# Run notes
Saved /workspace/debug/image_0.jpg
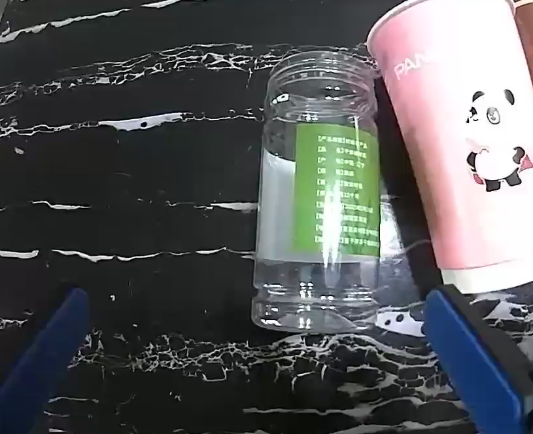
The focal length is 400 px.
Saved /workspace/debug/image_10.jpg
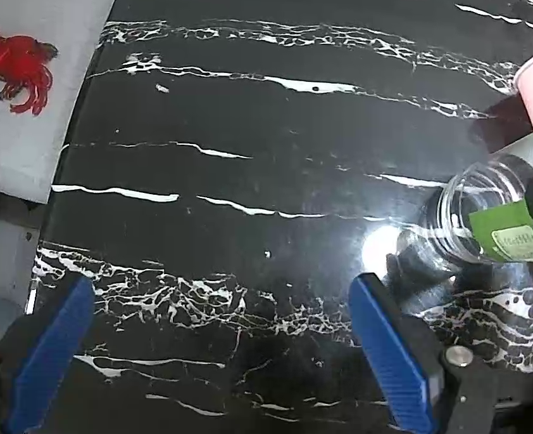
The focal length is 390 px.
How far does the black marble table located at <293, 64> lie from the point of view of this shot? That's 24.9 centimeters.
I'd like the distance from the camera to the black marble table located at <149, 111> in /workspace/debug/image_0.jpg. Depth: 24.7 centimeters.
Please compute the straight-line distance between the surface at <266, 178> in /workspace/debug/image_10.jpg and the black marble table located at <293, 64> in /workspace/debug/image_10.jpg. I get 8.3 centimeters.
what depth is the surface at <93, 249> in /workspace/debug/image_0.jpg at Approximately 23.5 centimeters.
